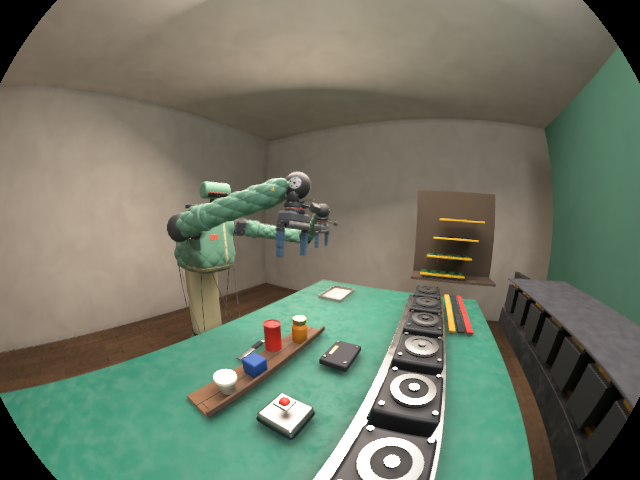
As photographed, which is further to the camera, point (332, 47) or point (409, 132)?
point (409, 132)

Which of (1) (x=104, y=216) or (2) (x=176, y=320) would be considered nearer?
(1) (x=104, y=216)

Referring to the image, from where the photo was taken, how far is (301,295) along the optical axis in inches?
47.25

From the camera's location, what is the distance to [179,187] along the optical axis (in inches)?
87.89

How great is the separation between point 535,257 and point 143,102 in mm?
5114

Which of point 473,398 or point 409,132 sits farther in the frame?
point 409,132

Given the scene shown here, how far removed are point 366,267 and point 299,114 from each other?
2.276 meters

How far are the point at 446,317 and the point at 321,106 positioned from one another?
2.547 metres

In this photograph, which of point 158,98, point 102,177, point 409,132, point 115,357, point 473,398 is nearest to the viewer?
point 473,398

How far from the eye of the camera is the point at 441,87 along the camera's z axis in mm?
1532

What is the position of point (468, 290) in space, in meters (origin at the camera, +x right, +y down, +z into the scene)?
(1.878, 0.639, 2.213)

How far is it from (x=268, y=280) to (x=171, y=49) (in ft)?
12.021

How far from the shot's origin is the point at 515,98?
3.965ft

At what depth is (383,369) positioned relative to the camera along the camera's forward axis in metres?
0.492

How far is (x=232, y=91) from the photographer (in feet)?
5.986

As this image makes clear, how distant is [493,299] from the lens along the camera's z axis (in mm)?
2037

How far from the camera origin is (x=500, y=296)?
1986 mm

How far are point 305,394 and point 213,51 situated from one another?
7.319 feet

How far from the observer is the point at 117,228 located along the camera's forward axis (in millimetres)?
1568

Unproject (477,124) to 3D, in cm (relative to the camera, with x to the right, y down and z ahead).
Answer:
(202.7, -148.6, 195.4)

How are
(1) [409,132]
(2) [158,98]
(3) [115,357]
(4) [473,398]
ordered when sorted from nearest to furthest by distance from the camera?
(4) [473,398] < (3) [115,357] < (2) [158,98] < (1) [409,132]

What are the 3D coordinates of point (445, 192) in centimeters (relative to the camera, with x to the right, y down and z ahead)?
(103.9, -39.3, 153.9)

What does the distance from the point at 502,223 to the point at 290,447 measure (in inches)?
113.99
